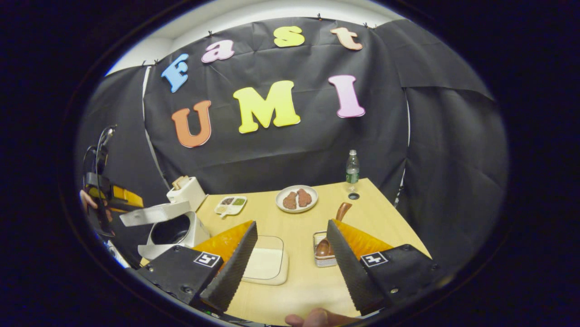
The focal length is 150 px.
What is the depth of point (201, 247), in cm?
7.7
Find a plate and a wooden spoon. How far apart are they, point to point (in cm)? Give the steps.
Plate: at (292, 189), depth: about 76.3 cm
Wooden spoon: at (323, 251), depth: about 30.5 cm
Difference in the image plane: about 12.9 cm
Depth difference = 76.3 - 30.5 = 45.8 cm
Total distance = sqrt(difference in the image plane^2 + depth difference^2) = sqrt(12.9^2 + 45.8^2) = 47.6 cm
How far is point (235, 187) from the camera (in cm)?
89.8
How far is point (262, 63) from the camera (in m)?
0.676
